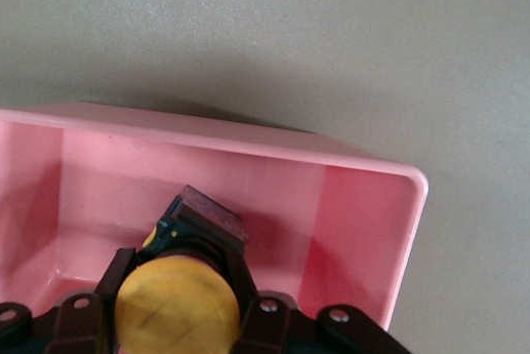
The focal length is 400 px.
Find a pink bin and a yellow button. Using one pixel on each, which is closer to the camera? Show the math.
Pink bin: pixel (67, 184), depth ≈ 19.3 cm
Yellow button: pixel (176, 318), depth ≈ 11.6 cm
Comparison: 11.6 < 19.3
Closer to the camera: yellow button
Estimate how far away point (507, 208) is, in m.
0.200
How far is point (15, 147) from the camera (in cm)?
14.4
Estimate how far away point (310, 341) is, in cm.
10.7
